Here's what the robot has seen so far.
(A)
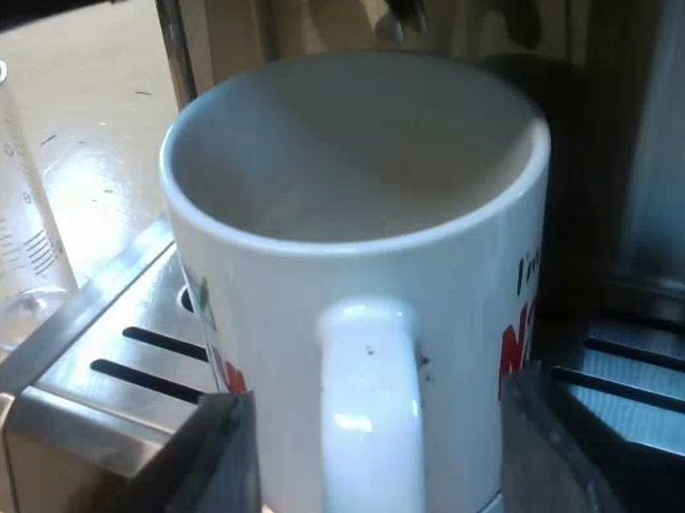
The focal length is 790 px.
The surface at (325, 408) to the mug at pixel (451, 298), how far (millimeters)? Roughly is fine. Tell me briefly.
Estimated: 35 mm.
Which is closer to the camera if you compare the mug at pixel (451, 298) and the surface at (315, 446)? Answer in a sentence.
The mug at pixel (451, 298) is the nearer one.
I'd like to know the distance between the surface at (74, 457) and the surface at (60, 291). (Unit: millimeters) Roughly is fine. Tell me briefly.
Roughly 122 mm in a straight line.
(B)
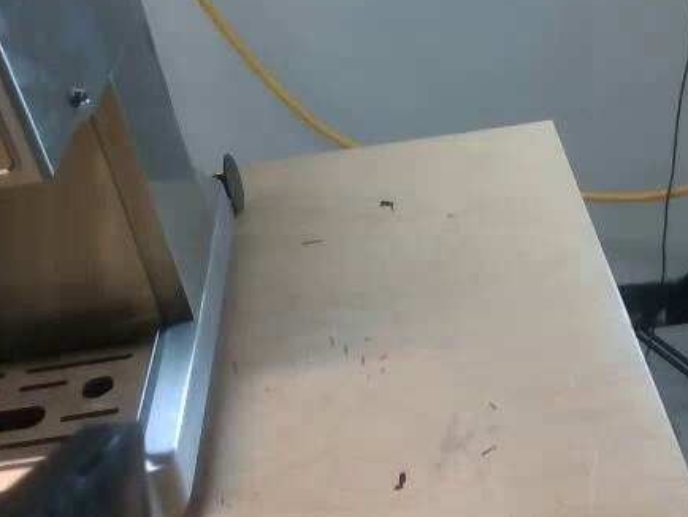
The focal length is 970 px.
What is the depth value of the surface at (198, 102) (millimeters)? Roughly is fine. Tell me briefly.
Close to 1304 mm.
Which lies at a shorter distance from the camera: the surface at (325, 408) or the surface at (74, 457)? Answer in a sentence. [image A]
The surface at (325, 408) is the nearer one.
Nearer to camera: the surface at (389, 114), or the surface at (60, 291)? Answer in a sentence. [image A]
The surface at (389, 114) is nearer.
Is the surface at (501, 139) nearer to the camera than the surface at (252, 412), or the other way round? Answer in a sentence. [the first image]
That's the surface at (252, 412).
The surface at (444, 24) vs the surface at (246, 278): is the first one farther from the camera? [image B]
Yep.
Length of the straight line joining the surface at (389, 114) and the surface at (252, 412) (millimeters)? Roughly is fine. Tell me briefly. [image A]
Estimated: 99 mm.
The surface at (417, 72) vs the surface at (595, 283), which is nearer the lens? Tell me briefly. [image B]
Closer: the surface at (595, 283)
